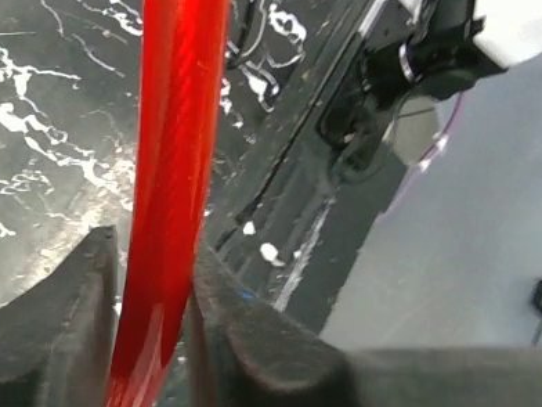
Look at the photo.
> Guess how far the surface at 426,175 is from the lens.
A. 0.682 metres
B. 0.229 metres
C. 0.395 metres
A. 0.682 metres
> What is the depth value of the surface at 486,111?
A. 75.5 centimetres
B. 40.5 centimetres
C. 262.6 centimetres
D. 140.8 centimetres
A. 75.5 centimetres
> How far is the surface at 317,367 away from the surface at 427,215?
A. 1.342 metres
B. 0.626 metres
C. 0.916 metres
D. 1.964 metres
B. 0.626 metres
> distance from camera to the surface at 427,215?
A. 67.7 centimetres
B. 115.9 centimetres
A. 67.7 centimetres
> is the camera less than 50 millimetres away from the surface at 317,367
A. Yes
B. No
B. No
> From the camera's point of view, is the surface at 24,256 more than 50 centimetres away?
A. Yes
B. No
B. No
